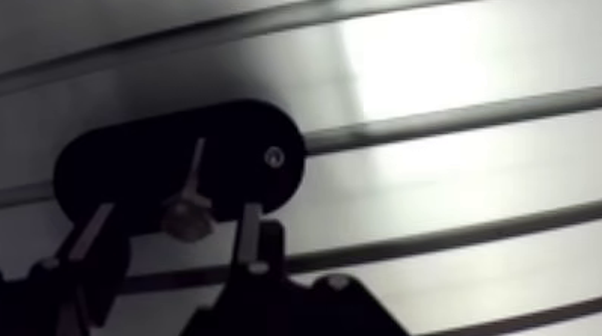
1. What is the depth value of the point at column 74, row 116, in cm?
22.4 cm
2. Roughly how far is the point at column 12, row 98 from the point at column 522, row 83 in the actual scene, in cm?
20.9 cm
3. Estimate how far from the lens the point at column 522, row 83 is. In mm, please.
214 mm
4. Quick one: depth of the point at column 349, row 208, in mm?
232 mm
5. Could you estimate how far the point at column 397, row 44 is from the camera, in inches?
8.3 in
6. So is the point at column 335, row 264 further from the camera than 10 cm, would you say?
Yes
